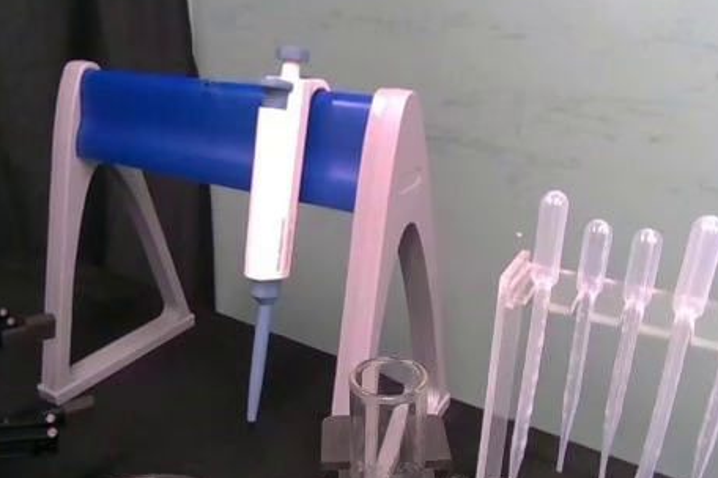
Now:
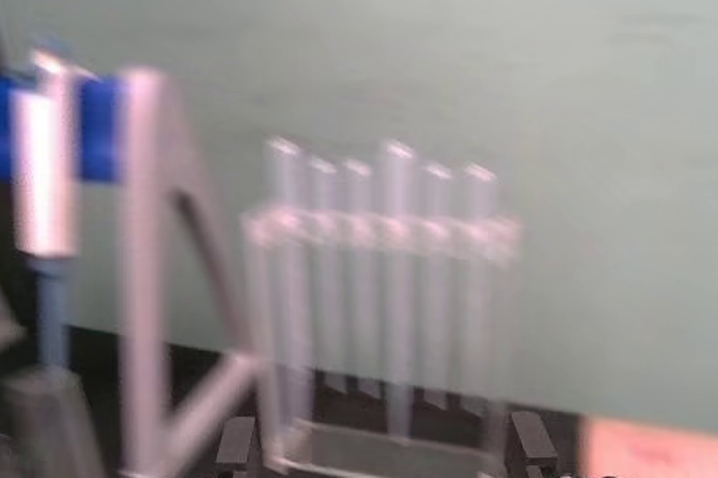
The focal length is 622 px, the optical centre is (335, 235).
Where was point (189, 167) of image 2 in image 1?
[419, 196]
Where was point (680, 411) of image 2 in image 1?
out of view
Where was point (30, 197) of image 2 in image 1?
[255, 217]
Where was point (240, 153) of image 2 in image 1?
hidden
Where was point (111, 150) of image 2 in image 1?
[343, 173]
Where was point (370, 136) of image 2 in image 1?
[574, 151]
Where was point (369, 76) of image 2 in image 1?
[584, 85]
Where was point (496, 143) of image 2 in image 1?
out of view
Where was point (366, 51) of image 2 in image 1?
[585, 57]
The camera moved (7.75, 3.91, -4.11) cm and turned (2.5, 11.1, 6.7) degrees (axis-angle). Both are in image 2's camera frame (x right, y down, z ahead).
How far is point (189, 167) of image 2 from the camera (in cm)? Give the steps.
Match in image 1: (419, 196)
Lens distortion: small
Corrected for the turn = (419, 196) rotated by (-2.5, -11.1, -6.7) degrees = (295, 221)
Shift in x = 295 − 189 = 106 px
Pixels from centre = 295 − 335 = -40 px
Depth = (focal length × move right − pixels from centre × move ahead) ÷ shift = (622 × 7.75 − (-40) × (-4.11)) ÷ 106 = (4820.5 − 164.4) ÷ 106 = 4656.1 ÷ 106 = 43.9 cm
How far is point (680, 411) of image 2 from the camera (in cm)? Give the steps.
Match in image 1: out of view, so can't triangulate
Estimated depth ≈ 79.2 cm
